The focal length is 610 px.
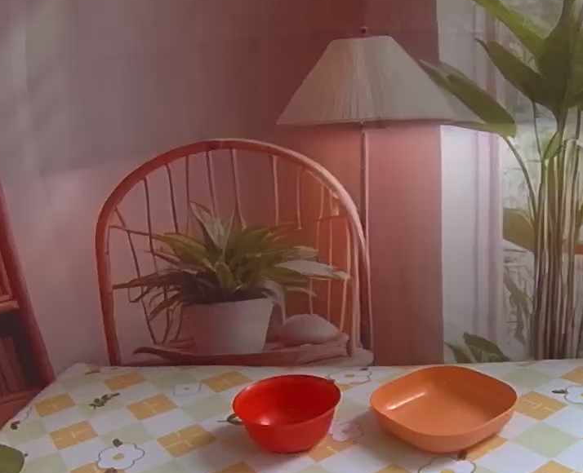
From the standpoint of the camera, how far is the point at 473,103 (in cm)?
84.7

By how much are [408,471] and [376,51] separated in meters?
0.565

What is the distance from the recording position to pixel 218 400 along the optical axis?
76.6 centimetres

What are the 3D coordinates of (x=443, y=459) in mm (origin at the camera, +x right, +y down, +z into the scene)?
(154, 226, 578)

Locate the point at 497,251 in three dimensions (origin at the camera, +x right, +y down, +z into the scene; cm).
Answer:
(31.2, 1.7, 89.9)

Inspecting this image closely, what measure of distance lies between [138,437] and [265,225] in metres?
0.362

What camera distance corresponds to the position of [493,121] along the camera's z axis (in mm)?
854

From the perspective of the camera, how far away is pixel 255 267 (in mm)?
930

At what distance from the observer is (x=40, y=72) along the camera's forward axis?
0.841 m

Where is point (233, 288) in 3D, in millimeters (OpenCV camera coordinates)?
(-90, 78, 942)

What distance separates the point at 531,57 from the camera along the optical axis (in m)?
0.829

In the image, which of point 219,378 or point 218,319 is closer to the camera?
point 219,378

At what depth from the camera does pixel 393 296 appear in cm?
93.1

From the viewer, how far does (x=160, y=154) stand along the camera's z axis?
0.875 m

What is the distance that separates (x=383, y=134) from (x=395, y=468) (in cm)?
47.9

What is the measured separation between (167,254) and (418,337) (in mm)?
412

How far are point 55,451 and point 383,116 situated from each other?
2.041 feet

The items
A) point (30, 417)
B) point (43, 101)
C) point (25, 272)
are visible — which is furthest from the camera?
point (25, 272)

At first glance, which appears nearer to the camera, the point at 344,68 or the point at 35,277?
the point at 344,68

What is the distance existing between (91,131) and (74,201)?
110mm

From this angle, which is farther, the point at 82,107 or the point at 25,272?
the point at 25,272

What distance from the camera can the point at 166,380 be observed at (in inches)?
33.37

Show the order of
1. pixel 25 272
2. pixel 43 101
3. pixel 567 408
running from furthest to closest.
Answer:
pixel 25 272, pixel 43 101, pixel 567 408
